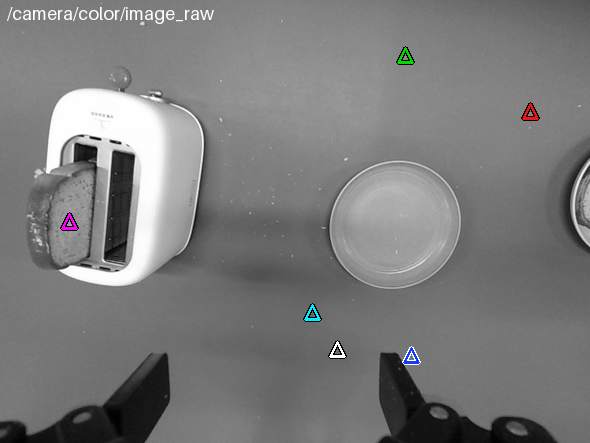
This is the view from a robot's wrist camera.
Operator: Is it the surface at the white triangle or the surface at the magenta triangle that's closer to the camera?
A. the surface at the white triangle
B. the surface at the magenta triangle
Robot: B.
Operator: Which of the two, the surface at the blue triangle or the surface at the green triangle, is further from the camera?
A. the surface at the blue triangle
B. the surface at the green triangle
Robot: A.
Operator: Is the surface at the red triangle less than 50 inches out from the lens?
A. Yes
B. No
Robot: A.
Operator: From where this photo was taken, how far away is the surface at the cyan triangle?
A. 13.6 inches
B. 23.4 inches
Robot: B.
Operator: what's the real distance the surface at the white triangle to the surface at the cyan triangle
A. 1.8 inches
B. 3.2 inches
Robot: B.
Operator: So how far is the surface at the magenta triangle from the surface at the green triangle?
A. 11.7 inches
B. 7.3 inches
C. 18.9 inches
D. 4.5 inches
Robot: C.
